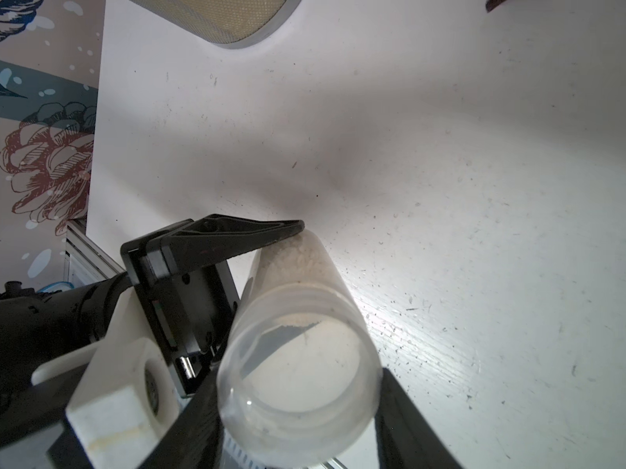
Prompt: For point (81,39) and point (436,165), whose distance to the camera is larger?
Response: Point (81,39) is farther.

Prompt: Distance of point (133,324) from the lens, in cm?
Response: Roughly 13.2 cm from the viewpoint.

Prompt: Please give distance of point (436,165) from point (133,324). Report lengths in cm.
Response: Around 25.2 cm.

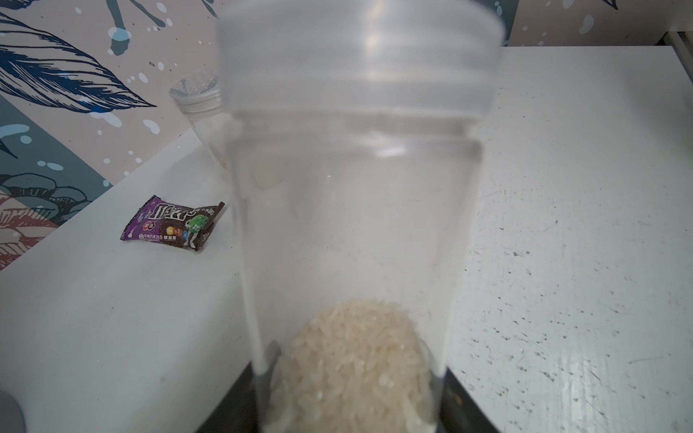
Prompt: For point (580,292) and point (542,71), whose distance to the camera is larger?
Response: Point (542,71) is farther.

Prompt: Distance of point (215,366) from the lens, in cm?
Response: Roughly 19.5 cm from the viewpoint.

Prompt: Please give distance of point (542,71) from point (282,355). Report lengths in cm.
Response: Around 50.8 cm.

